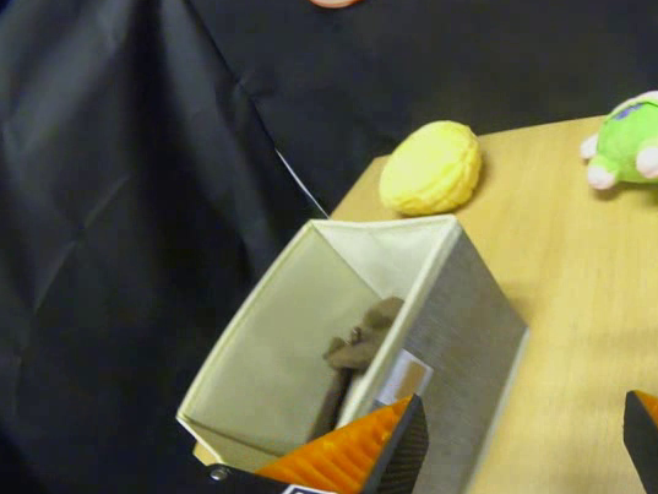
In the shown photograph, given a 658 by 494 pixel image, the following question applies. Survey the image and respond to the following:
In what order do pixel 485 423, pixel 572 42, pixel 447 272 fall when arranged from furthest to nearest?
pixel 572 42 → pixel 485 423 → pixel 447 272

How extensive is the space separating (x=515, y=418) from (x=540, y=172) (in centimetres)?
40.1

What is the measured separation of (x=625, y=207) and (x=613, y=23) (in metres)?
0.388

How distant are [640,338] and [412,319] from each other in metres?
0.212

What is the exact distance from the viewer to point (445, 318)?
24.1 cm

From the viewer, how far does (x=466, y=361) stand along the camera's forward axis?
0.847ft

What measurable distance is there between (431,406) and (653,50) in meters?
0.675

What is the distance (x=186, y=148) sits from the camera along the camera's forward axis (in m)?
0.940

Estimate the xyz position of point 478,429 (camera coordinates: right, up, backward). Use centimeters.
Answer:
(10.2, -16.7, -27.3)

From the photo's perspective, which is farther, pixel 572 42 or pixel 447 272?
pixel 572 42

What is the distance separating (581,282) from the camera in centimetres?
33.6

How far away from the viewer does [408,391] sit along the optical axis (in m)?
0.214

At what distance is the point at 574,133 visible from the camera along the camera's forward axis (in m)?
0.527

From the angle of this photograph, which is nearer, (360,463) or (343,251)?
(360,463)

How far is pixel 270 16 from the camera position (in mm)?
815

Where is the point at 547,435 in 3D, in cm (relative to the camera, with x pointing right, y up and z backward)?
(15.4, -17.9, -25.5)

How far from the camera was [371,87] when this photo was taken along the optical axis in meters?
0.816

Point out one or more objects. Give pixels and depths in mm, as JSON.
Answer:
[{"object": "yellow round plush", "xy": [430, 168], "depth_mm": 521}, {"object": "brown shoe", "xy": [357, 354], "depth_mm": 400}, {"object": "grey fabric storage box", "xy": [461, 318], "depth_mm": 252}, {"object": "wooden table", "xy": [657, 293], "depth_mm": 266}]
